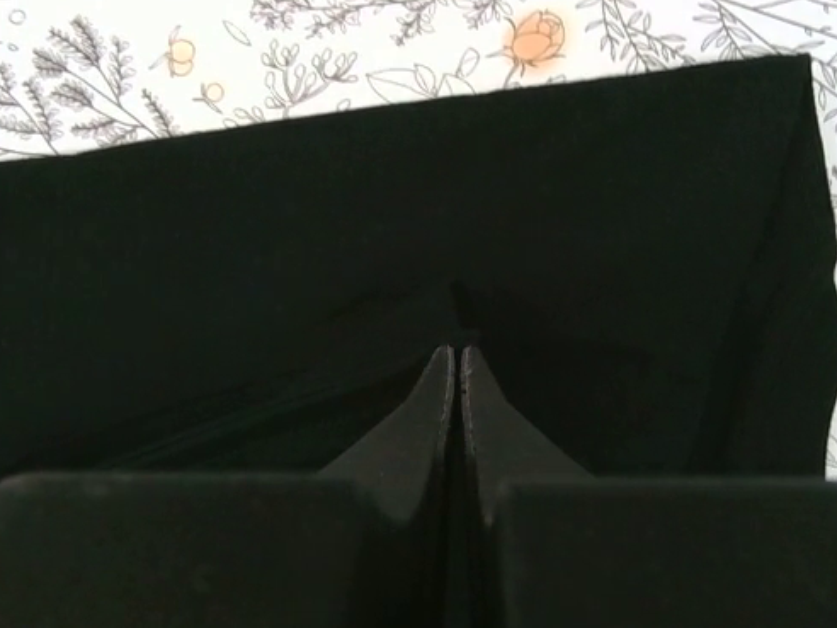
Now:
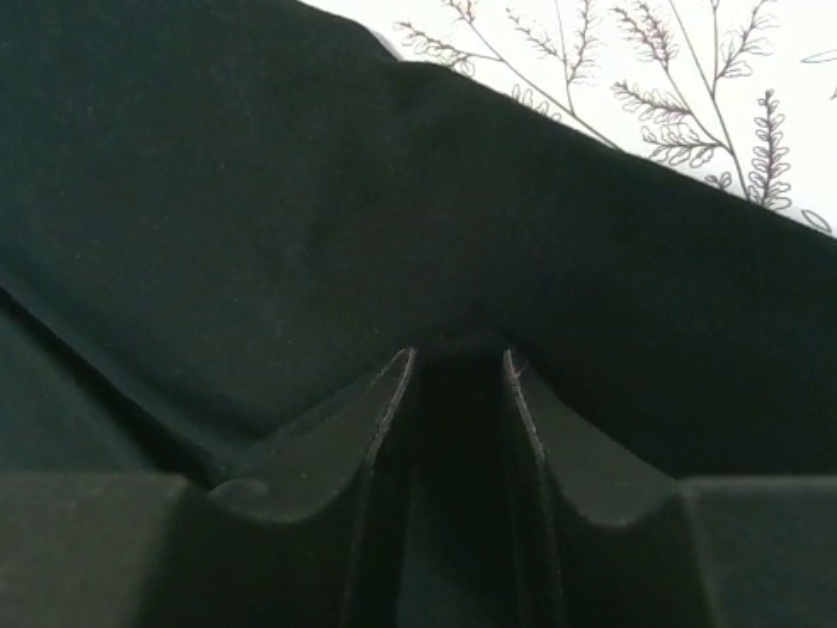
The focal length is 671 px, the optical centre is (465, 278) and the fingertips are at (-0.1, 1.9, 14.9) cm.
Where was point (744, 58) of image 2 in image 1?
[125, 82]
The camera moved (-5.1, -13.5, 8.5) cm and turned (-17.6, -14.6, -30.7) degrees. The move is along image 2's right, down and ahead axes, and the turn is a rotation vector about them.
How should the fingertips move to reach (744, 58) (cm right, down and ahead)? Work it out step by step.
Match in image 1: (125, 82)
Lens distortion: small
Corrected for the turn = (125, 82) rotated by (17.6, 14.6, 30.7) degrees = (487, -265)
Shift in y = -265 − 58 = -323 px
Pixels from centre = -265 − 278 = -543 px
Depth = (focal length × move down − pixels from centre × move ahead) ÷ shift = (671 × (-13.5) − (-543) × 8.5) ÷ (-323) = (-9058.5 − (-4615.5)) ÷ (-323) = -4443 ÷ (-323) = 13.8 cm
Right of the camera = (x − centre x) × depth ÷ focal length = (744 − 465) × 13.8 ÷ 671 = 5.7 cm
Down from the camera = (y − centre y) × depth ÷ focal length = (58 − 278) × 13.8 ÷ 671 = -4.5 cm
Offset = (right, down, depth) − fingertips = (5.7, -4.5, 13.8) − (-0.1, 1.9, 14.9) = (5.8, -6.4, -1.1) cm
Between the fingers? no
